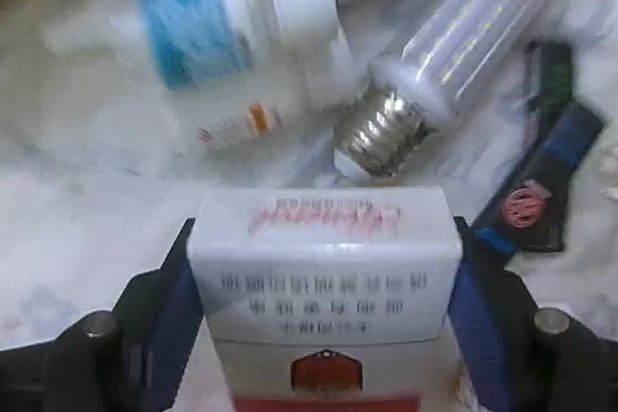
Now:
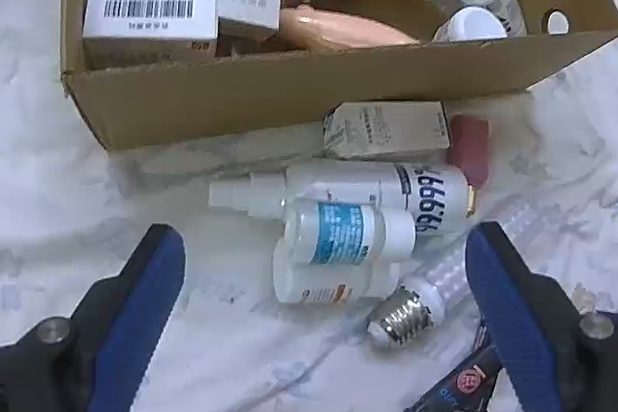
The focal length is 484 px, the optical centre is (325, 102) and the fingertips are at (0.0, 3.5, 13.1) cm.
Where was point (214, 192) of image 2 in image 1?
[51, 33]
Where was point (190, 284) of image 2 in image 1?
[76, 165]
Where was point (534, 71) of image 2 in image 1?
out of view
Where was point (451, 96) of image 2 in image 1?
out of view
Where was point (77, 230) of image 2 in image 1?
out of view
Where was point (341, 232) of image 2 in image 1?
[187, 25]
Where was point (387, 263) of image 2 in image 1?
[318, 50]
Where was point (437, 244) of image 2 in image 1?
out of view
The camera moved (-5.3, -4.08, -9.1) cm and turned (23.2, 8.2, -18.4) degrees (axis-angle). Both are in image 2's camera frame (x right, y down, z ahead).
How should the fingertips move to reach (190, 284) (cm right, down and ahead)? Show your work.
Match in image 1: (76, 165)
Lens distortion: large, but it has little effect on this depth
Corrected for the turn = (76, 165) rotated by (-23.2, -8.2, 18.4) degrees = (-100, 282)
Parallax in x = -100 - 190 = -290 px
Pixels from centre = -100 - 325 = -425 px
Depth = (focal length * move right - pixels from centre * move ahead) / parallax = (484 * (-5.3) - (-425) * (-9.1)) / (-290) = (-2565.2 - 3867.5) / (-290) = -6432.7 / (-290) = 22.2 cm
Right of the camera ~ -6.7 cm
Down from the camera ~ 9.0 cm
From the fingertips = (right, down, depth) - fingertips = (-6.7, 9.0, 22.2) - (0.0, 3.5, 13.1) = (-6.7, 5.5, 9.1) cm
Between the fingers? no
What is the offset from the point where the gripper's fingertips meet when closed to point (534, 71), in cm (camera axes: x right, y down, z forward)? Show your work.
Match in image 1: out of view, so can't triangulate
Estimated depth ~ 27.1 cm
Right of the camera ~ 12.6 cm
Down from the camera ~ -1.8 cm
From the fingertips = (right, down, depth) - fingertips = (12.6, -1.8, 27.1) - (0.0, 3.5, 13.1) = (12.6, -5.3, 14.0) cm
Between the fingers? no
